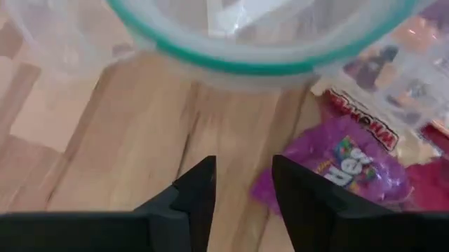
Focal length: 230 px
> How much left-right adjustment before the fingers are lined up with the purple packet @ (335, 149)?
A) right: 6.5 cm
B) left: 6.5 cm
A
